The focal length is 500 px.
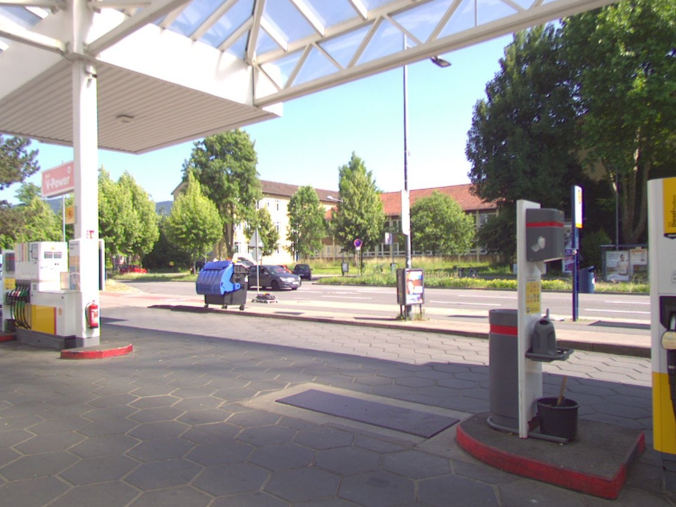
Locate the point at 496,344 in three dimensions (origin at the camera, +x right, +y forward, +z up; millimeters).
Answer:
(2816, 9141, -1583)

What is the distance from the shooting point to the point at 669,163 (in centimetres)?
3607

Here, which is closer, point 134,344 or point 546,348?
point 546,348

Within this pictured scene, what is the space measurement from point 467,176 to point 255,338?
1407 inches

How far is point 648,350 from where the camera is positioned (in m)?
8.09

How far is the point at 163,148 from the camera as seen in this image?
15.0 metres

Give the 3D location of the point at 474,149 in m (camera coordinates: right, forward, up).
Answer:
(10.90, 41.28, 8.11)

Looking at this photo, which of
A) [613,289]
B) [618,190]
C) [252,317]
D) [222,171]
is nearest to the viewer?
[252,317]

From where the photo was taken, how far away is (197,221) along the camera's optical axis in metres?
40.8

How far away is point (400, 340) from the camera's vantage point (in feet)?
30.8

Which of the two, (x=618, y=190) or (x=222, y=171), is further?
(x=222, y=171)

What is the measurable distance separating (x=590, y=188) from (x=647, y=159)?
26.8 ft

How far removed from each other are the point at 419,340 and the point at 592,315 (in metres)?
9.77

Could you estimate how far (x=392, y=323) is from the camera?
501 inches

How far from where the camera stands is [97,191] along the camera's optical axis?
8.78 meters

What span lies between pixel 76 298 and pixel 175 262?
6674 cm

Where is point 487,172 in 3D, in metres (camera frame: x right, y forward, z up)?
(11.39, 39.17, 6.05)

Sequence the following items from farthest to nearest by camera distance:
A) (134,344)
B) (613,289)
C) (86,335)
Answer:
(613,289) > (134,344) > (86,335)

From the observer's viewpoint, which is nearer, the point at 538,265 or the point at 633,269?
the point at 633,269

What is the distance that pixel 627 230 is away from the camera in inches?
1585

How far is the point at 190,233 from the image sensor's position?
4157 centimetres

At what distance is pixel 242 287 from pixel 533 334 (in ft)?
27.4

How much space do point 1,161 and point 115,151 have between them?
18.6 m
